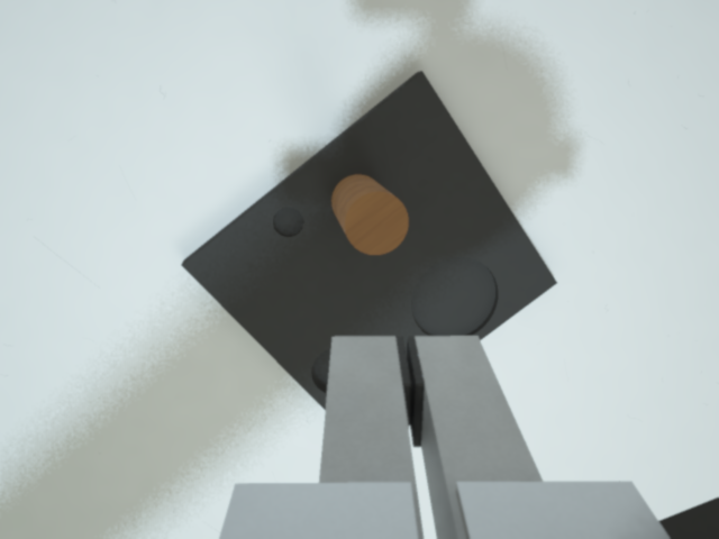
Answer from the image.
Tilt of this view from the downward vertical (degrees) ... 21 degrees
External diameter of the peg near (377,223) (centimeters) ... 2 centimeters
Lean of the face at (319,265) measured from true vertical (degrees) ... 90 degrees
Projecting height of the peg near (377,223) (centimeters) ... 4 centimeters
